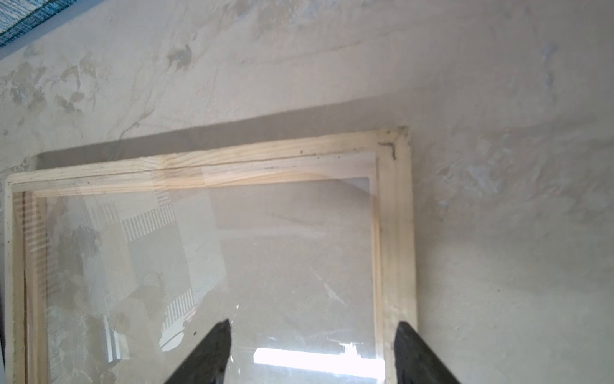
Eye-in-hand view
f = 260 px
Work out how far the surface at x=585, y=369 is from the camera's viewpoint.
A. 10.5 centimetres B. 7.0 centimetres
A
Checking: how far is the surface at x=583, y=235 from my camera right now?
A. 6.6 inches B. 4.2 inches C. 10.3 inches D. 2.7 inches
B
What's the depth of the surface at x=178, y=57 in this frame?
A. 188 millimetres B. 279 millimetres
A
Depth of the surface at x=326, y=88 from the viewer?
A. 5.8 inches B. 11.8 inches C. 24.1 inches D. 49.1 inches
A
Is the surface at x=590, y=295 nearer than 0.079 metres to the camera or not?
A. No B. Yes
A
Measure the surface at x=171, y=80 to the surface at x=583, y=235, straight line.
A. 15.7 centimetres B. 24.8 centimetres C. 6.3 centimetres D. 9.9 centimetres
B
